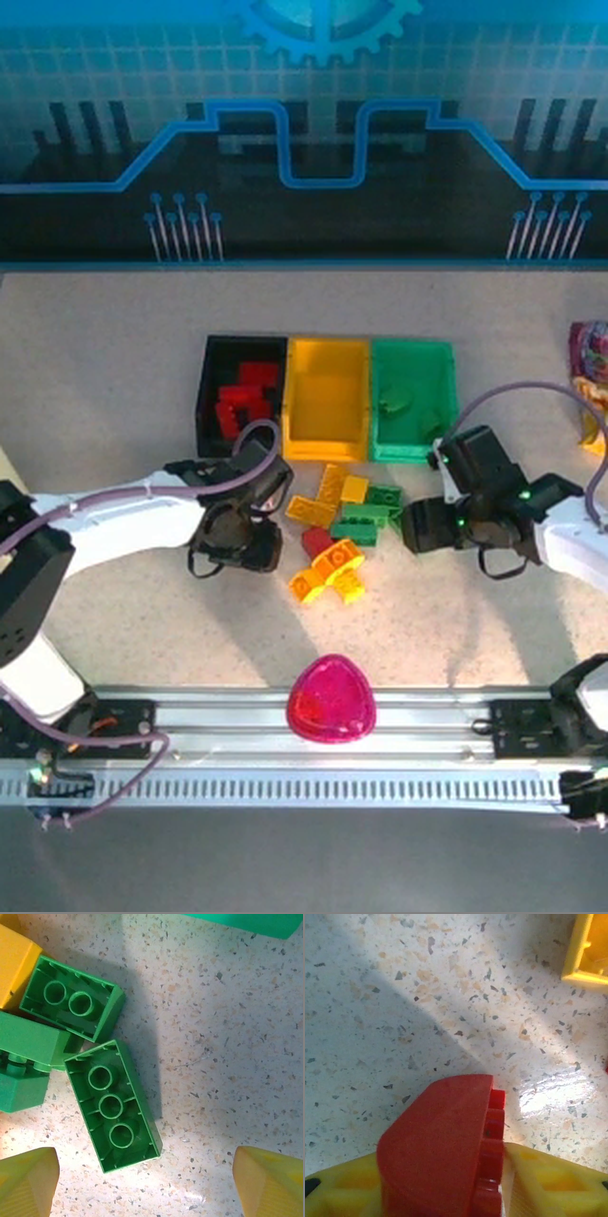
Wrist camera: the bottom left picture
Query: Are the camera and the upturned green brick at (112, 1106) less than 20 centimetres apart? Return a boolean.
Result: True
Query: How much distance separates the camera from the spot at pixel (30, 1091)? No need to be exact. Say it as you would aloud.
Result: Fourteen centimetres.
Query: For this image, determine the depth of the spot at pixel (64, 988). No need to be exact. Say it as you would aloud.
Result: Thirteen centimetres.
